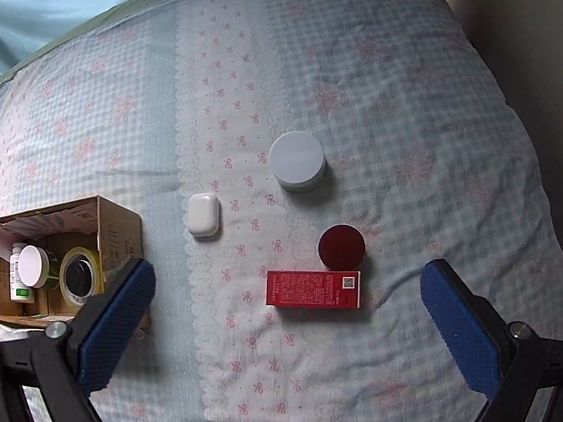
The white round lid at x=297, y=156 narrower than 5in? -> Yes
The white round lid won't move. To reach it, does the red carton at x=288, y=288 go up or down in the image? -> Up
